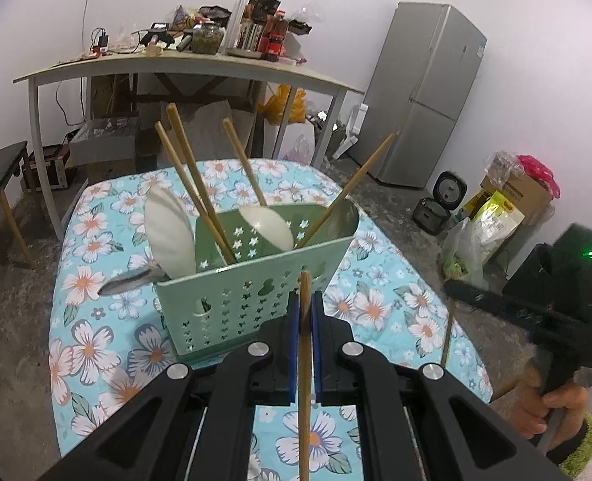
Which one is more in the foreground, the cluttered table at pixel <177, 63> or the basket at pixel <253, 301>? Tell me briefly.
Going with the basket.
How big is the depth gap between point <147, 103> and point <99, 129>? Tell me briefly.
Around 54.6cm, I think.
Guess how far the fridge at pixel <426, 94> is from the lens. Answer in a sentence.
That's 154.6cm.
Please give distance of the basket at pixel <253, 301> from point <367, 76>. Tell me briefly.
245.4cm
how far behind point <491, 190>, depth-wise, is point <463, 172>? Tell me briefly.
Roughly 51.3cm farther from the camera.
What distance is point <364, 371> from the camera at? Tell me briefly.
Depth: 7.0cm.
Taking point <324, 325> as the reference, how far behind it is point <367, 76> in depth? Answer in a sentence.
It's 188.6cm farther away.
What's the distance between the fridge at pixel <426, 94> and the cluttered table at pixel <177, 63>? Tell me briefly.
roughly 175.5cm
